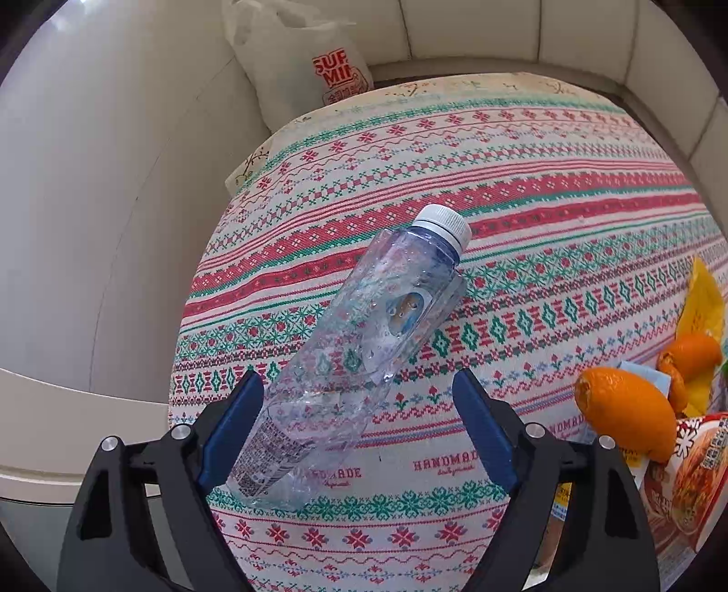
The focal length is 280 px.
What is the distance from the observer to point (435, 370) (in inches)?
5.99

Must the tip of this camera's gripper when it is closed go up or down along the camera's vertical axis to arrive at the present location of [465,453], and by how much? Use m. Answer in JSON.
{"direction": "down", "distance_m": 0.049}

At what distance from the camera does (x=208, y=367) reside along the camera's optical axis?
0.630 ft

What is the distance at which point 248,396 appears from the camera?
0.314 feet

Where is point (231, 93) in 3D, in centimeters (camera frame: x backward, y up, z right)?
(-42.7, 44.2, -27.2)

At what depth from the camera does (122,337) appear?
0.24 m

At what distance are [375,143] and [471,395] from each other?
0.22 metres

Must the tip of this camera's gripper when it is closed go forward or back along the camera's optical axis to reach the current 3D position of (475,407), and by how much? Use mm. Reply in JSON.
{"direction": "back", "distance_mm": 41}

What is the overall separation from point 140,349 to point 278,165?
0.27 m

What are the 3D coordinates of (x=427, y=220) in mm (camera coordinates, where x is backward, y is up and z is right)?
(-129, 39, 33)

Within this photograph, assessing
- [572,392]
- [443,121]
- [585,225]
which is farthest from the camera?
[443,121]

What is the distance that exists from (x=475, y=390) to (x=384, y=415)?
70 millimetres

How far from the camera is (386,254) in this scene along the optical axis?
12.3 centimetres

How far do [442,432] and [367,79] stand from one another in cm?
75.3

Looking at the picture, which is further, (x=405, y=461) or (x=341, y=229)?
(x=341, y=229)

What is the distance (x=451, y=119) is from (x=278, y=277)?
8.34 inches

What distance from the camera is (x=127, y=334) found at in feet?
0.80

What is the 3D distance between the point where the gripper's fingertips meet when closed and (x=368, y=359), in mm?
17

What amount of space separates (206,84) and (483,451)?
2.069 feet

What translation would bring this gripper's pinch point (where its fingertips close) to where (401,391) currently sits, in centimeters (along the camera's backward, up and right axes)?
(-2.3, -1.6, 2.4)

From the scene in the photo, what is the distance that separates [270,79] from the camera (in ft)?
1.47

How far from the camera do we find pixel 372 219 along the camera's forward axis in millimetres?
198

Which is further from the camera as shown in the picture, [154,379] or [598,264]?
[154,379]

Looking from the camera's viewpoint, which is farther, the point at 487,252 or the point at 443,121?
the point at 443,121

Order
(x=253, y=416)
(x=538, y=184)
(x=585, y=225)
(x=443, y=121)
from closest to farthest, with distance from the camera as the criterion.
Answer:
(x=253, y=416)
(x=585, y=225)
(x=538, y=184)
(x=443, y=121)

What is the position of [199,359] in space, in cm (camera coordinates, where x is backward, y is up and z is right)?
(-19.7, -4.7, -12.9)

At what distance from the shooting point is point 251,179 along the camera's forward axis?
0.28 meters
